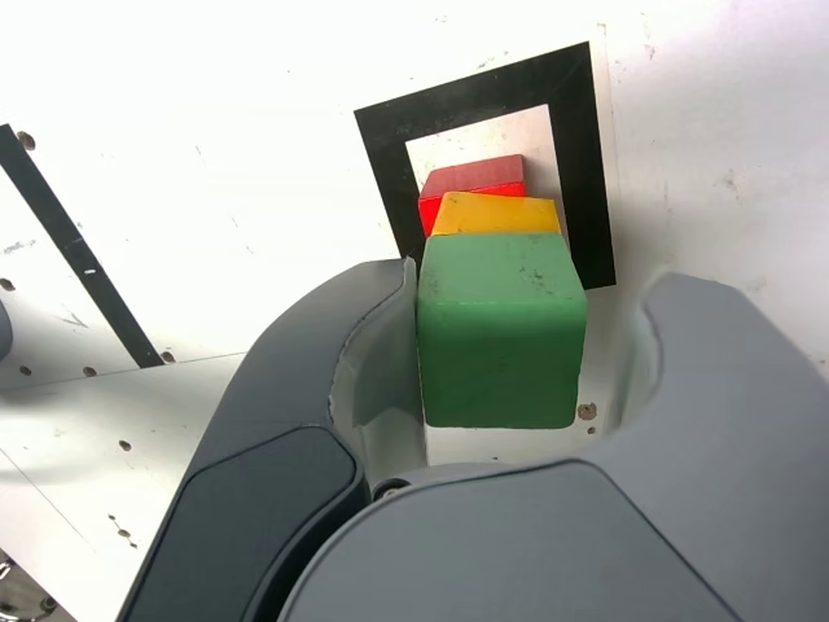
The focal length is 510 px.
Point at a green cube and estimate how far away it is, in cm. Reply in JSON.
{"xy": [501, 301], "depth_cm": 11.4}
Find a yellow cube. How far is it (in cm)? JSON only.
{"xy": [468, 213], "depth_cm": 16.6}
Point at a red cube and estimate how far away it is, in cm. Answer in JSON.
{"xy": [499, 175], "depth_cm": 19.5}
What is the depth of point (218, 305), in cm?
28.3
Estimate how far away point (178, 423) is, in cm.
34.2
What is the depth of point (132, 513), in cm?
41.1
